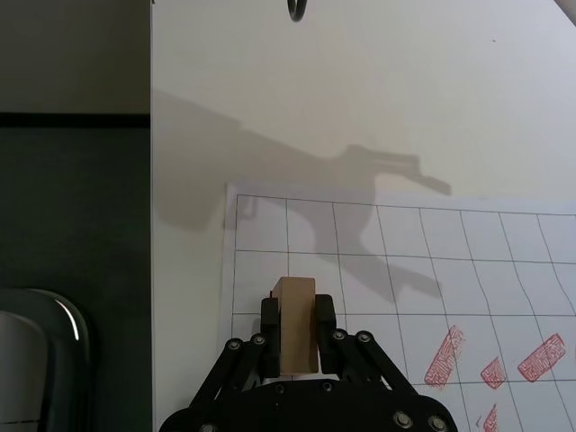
what depth is the point at (x=233, y=278) at
A rough figure will do. Say it as you would aloud. -> Two hundred nine millimetres
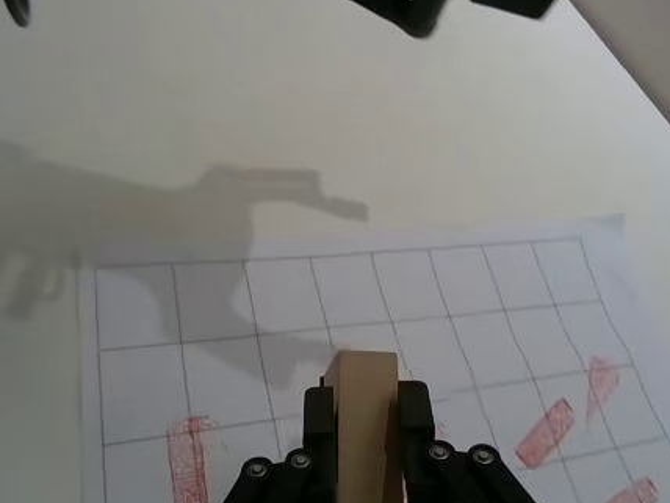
what depth is the point at (x=456, y=234) at
A rough figure will do. Say it as you would aloud. -> Three hundred twenty-one millimetres
